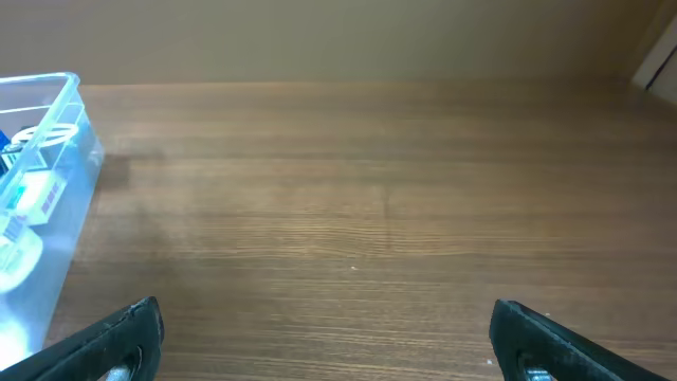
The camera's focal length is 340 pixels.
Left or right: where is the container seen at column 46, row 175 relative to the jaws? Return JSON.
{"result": "left"}
